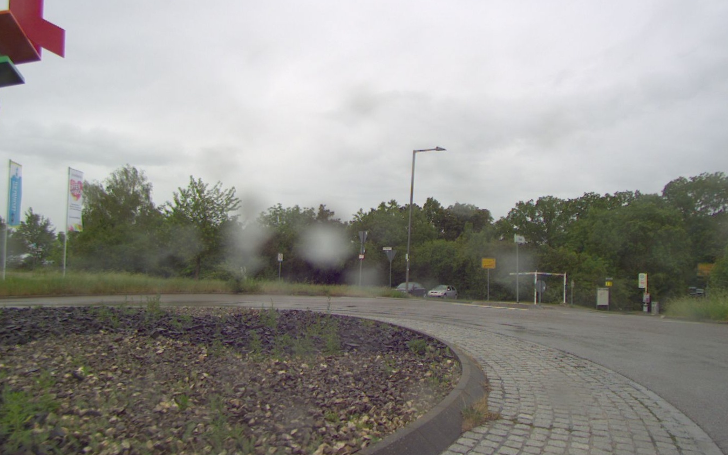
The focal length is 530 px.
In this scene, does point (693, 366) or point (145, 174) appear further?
point (145, 174)

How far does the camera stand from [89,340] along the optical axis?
267 inches

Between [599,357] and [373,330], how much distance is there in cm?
354

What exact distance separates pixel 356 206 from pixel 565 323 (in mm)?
62669

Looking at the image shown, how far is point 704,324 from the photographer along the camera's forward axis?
13007 mm

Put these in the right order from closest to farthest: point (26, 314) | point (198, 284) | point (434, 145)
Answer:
1. point (26, 314)
2. point (198, 284)
3. point (434, 145)

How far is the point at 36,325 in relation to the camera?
7.45 meters

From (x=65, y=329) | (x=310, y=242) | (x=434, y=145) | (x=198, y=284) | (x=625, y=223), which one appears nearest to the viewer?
(x=65, y=329)

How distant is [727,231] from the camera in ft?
97.6

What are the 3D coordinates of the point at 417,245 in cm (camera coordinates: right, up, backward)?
(584, -194, -5856)

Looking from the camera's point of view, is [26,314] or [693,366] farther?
[26,314]

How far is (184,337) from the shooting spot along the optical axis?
750 cm

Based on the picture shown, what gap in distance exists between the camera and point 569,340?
10056mm

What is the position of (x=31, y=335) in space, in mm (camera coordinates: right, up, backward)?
(-4380, -1371, -6677)

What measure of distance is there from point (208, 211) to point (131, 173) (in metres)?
30.0

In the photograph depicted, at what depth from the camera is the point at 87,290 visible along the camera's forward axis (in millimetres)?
24060

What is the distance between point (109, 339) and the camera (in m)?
6.82

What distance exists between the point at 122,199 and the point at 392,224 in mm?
30824

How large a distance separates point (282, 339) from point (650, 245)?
7163 cm

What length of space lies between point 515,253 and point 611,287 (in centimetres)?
946

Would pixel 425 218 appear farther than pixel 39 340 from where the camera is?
Yes

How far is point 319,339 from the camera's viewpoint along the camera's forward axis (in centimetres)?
779

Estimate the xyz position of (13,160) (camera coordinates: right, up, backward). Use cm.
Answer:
(-2261, 418, -3303)
